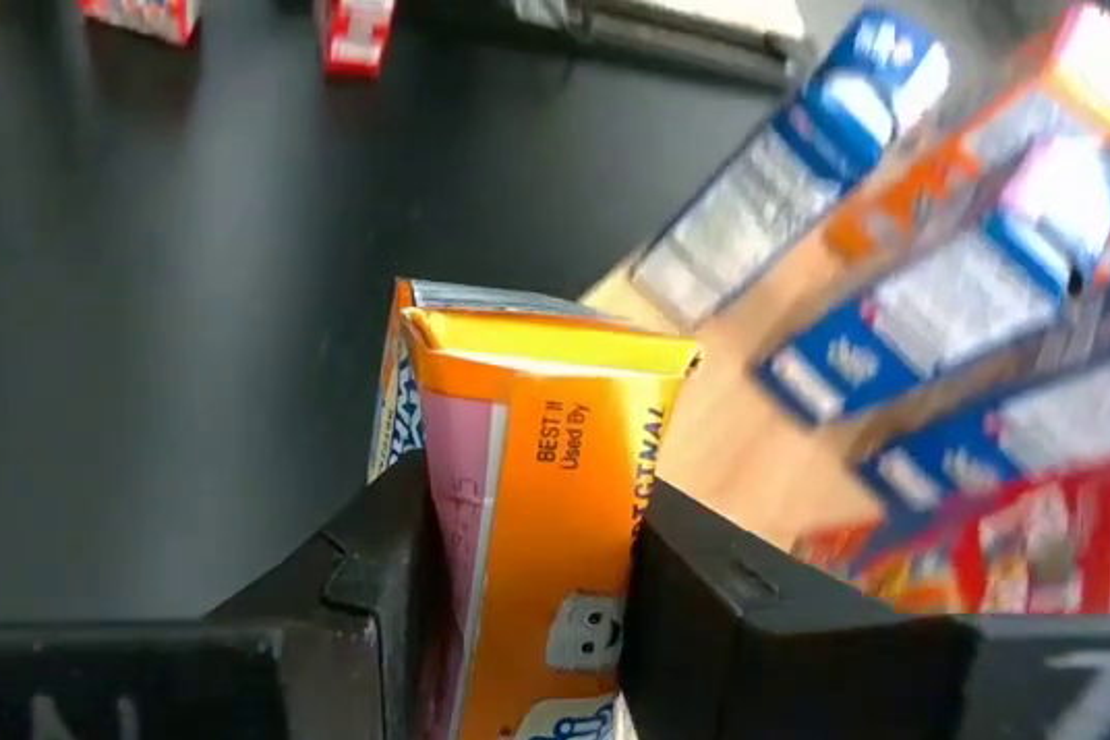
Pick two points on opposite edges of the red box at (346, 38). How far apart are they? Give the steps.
Actual span: about 5.1 cm
Opposite edges: (319, 38), (388, 38)
Apparent span = 388 - 319 = 69 px
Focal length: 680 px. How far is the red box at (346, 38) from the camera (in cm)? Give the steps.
Depth = focal length * actual span / apparent span = 680 * 5.1 / 69 = 50.3 cm
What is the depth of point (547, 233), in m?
0.513
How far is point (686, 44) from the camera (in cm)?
65.4
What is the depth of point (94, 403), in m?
0.368
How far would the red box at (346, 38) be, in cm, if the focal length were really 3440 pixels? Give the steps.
Depth = focal length * actual span / apparent span = 3440 * 5.1 / 69 = 254.3 cm
